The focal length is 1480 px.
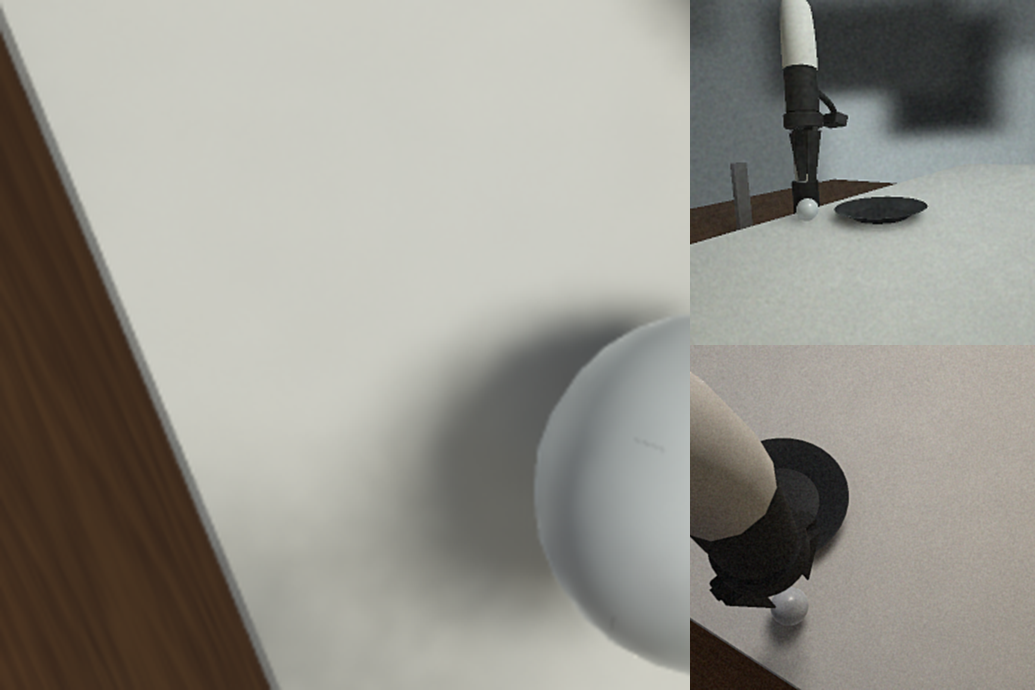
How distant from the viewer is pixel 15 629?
1.165 metres

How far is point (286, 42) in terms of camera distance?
0.181 metres

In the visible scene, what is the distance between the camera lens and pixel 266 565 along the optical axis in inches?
8.15

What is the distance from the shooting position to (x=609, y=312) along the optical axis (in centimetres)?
18.9

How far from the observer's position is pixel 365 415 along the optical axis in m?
0.197
